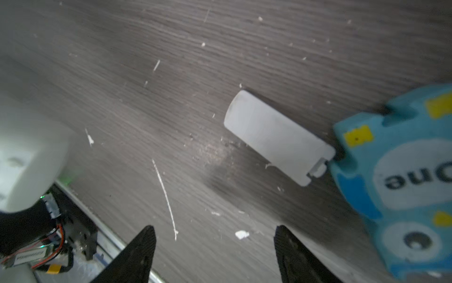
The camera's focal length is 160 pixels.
<question>What distance is the blue owl block at (393, 173) from the robot's fingertips?</question>
<answer>88mm.</answer>
